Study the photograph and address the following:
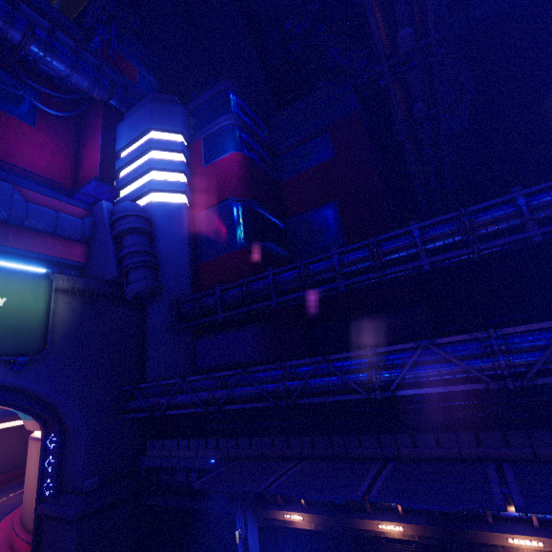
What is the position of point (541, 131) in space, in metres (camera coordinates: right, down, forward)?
(23.01, -12.54, 25.91)

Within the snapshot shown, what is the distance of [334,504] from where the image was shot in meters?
16.0

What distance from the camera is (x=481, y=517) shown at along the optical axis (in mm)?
13106

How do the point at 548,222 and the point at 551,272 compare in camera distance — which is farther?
the point at 551,272

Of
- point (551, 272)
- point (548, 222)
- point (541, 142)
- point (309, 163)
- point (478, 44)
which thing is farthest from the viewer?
point (478, 44)

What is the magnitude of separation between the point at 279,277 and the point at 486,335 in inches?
513

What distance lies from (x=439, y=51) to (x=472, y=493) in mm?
18564

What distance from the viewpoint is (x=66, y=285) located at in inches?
856

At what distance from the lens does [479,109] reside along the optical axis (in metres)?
43.7

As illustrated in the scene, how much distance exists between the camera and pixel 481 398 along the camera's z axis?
1290cm

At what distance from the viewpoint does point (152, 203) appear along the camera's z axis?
29734 mm

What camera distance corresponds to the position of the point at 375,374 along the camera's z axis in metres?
14.0

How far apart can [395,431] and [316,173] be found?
25.8 metres

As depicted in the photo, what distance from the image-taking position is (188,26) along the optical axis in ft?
180

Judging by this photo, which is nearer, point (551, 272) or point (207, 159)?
point (551, 272)

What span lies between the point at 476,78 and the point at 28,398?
6423cm

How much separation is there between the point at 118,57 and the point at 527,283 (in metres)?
55.4

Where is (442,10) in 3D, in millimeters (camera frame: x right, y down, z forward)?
(18333, -29101, 32946)

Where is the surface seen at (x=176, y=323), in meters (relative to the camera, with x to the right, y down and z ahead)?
(-8.47, 4.06, 26.31)

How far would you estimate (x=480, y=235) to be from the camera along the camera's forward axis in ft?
53.7

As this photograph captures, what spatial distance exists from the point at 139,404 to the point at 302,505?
12.7 meters

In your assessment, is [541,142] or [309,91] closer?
[541,142]

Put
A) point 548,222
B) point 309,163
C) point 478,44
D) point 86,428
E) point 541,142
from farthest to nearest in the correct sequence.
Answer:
point 478,44 → point 541,142 → point 309,163 → point 86,428 → point 548,222
